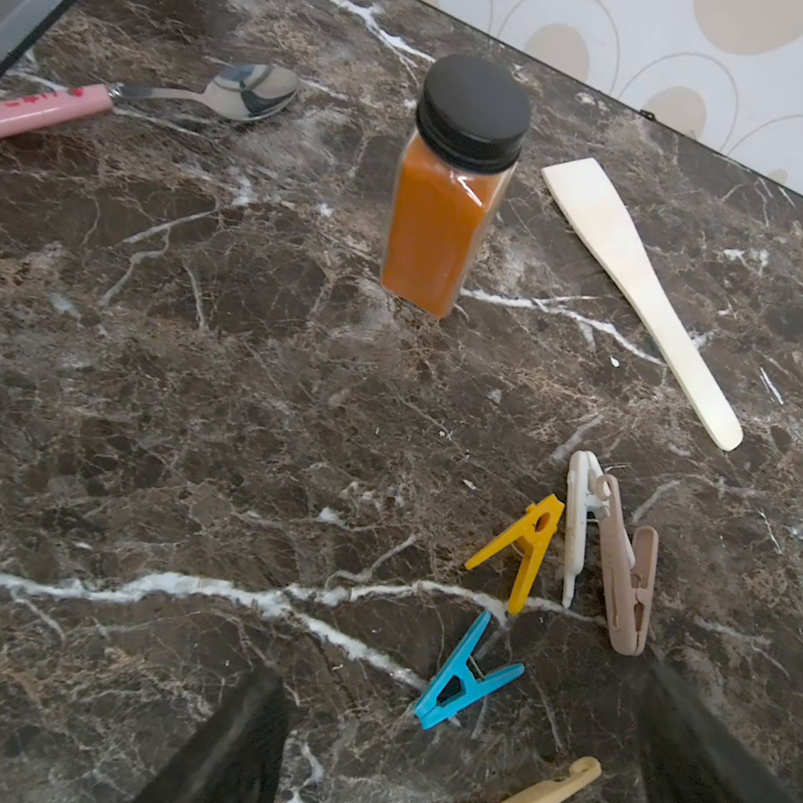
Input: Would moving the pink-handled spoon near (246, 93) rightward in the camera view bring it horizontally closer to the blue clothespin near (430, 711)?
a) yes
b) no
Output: a
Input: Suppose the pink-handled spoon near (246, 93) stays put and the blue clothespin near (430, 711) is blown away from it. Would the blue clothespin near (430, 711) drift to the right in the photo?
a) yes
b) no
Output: a
